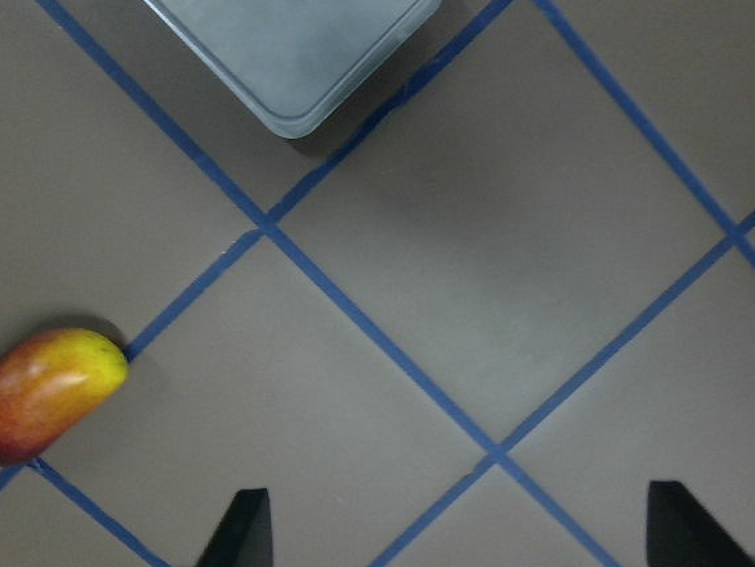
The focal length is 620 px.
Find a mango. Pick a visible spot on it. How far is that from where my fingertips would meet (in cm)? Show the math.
Where the fingertips would meet: pixel (454, 499), depth ~ 16.0 cm
Mango: pixel (60, 374), depth ~ 38.5 cm
Forward = object depth - fingertip depth = 38.5 - 16.0 = 22.5 cm
Right of the fingertips ~ -22.8 cm
Down from the fingertips ~ 0.3 cm
Distance = sqrt(forward**2 + right**2 + down**2) = sqrt(22.5**2 + (-22.8)**2 + 0.3**2) = 32.0 cm
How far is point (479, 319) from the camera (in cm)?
45.0
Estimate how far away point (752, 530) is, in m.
0.49
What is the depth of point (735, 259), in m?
0.46
